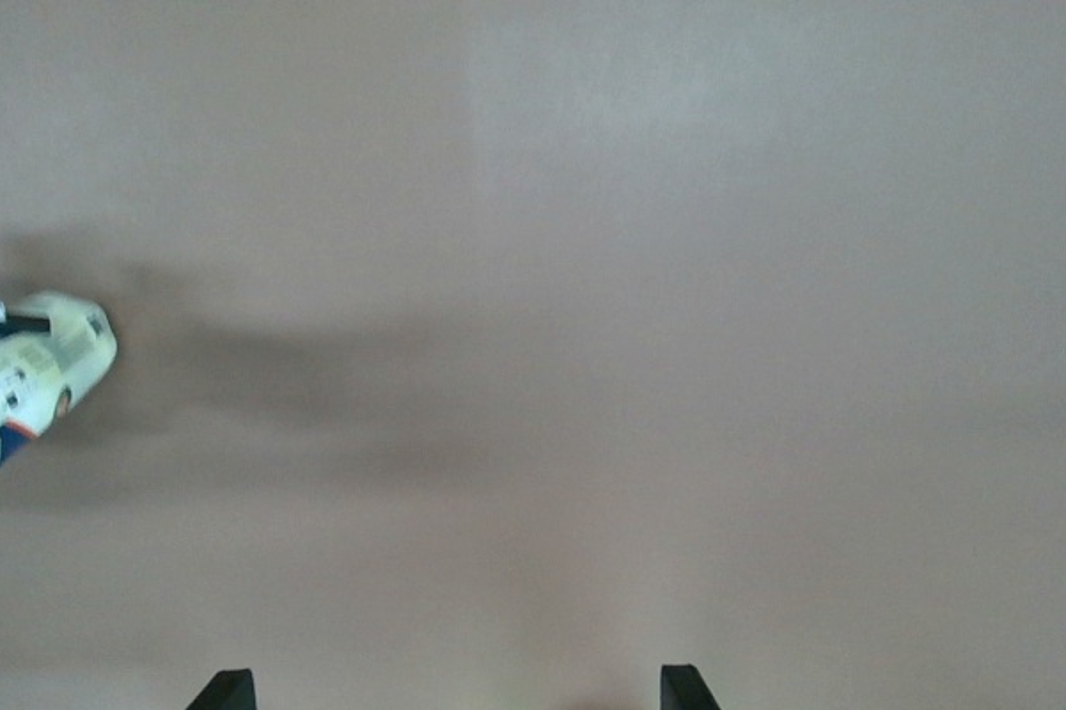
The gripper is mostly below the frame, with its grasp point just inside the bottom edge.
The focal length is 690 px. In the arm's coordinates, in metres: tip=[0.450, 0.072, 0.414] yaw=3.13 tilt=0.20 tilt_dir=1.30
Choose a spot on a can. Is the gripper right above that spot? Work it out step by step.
Can: pixel (11, 400)
Going straight down, the gripper lands at: (512, 344)
Error right in the picture ≈ -0.316 m
Error up in the picture ≈ -0.006 m
Picture right, in the arm's axes = (cos(yaw), sin(yaw)) = (cos(3.13), sin(3.13)) = (-1.000, 0.012)
Picture up, in the arm's axes = (-sin(yaw), cos(yaw)) = (-0.012, -1.000)
Move = error right · picture right + error up · picture up = -0.316 · (-1.000, 0.012) + (-0.006) · (-0.012, -1.000) = (0.316, 0.002) m
Goal = tip + move = (0.450, 0.072) + (0.316, 0.002) = (0.766, 0.074) m
Length of the move = √(0.316² + 0.002²) = 0.316 m
Lined up (within 0.02 m)? 0.316 ≥ 0.02, so no
